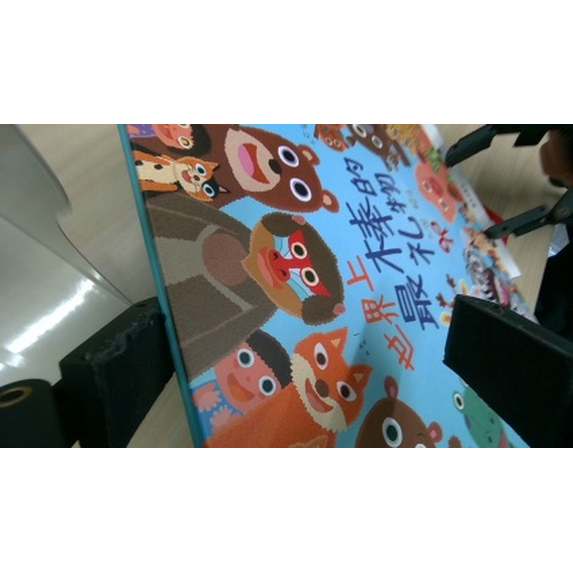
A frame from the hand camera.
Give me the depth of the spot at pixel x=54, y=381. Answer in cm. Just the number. 15.5
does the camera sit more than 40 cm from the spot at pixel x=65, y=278 No.
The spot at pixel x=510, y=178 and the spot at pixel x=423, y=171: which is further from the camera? spot at pixel x=510, y=178
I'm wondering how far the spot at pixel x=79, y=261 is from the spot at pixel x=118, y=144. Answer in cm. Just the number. 9.4
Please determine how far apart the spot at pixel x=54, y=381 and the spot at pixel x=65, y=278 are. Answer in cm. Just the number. 5.8
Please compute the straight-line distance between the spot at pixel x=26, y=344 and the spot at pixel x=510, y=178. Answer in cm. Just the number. 44.6
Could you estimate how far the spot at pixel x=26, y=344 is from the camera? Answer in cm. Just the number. 15.7
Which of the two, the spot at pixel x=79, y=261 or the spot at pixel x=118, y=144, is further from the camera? spot at pixel x=118, y=144
